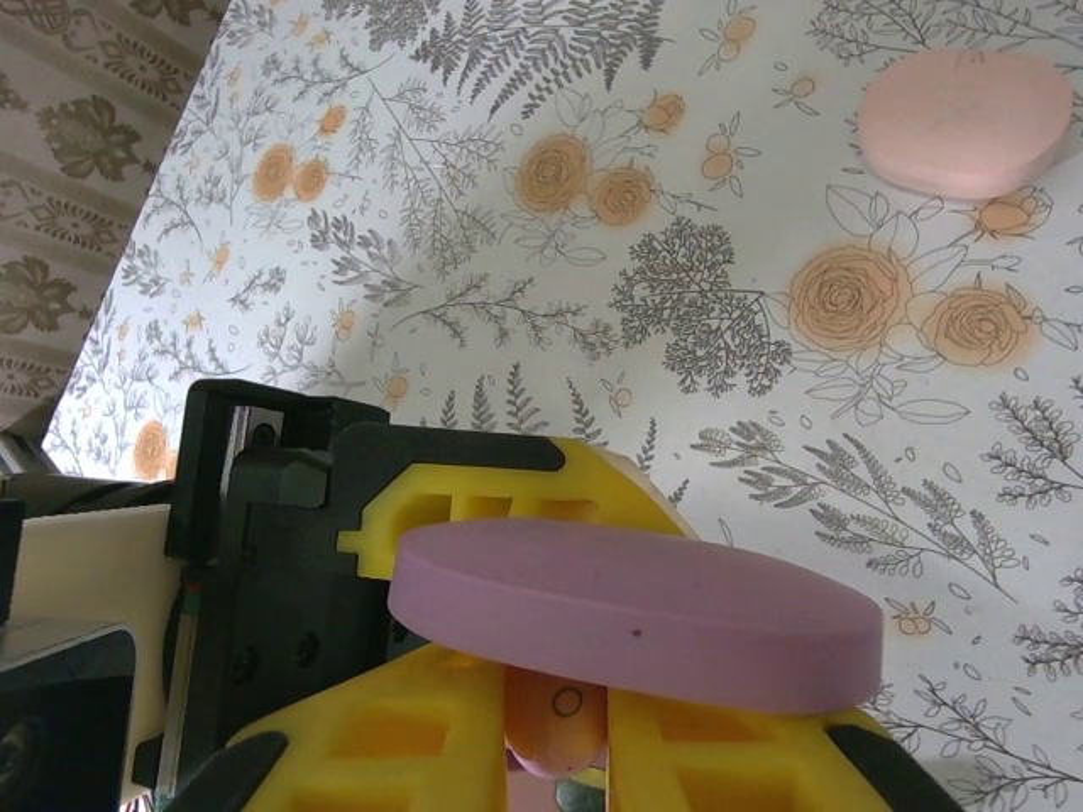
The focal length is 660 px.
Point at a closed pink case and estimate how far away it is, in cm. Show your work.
Position in the image: (965, 119)
Edges: (959, 198), (970, 49)
Span in the image = √((970 − 959)² + (198 − 49)²) = 149 px
True span ≈ 4.5 cm
Depth = focal length × true span ÷ span in the image = 660 × 4.5 ÷ 149 = 19.9 cm
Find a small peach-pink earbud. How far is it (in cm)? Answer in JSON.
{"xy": [559, 729], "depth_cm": 7.9}
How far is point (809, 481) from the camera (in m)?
0.232
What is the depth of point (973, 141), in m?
0.201
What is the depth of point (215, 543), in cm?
11.9
